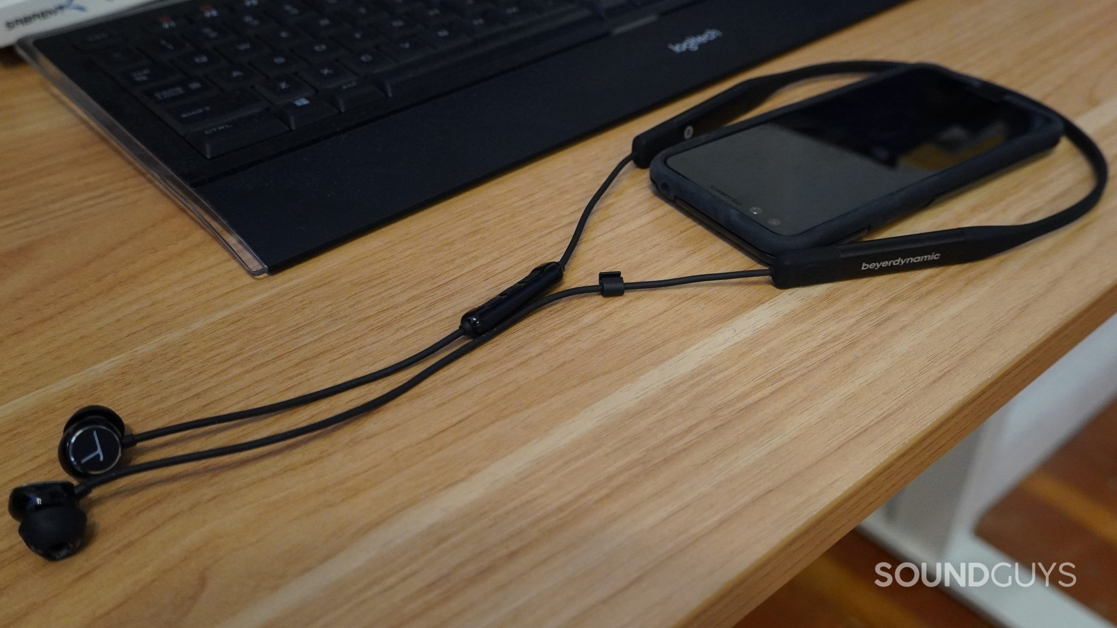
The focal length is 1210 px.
How far from the camera would you say the keyboard key @ (214, 110) is, in cm? Answer in JSON. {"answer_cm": 46.3}
Let me know the depth of the earbud @ (48, 517). Report lengths in cm. Answer in JSON. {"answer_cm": 33.0}
In the actual world, the black phone case @ (868, 211) is how far from the keyboard key @ (214, 110), in cm? Answer in JSON. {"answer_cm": 24.8}
How far from the camera would you say the ctrl key @ (234, 134) is, in cm? Answer in JSON. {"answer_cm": 45.5}
Is it the case that the black cable @ (407, 386) is closer to the camera than the smartphone @ (849, 158)? Answer in JSON. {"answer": true}
What's the distance from my viewpoint to the black phone case @ (868, 211), in cm? Answer in JSON. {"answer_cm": 42.2}
Looking at this photo, what's the depth of point (697, 537), in cm? Answer in JSON. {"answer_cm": 33.6}
How far is point (682, 425) from where the picture was taken, in cm? Answer in JSON. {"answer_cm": 36.4}
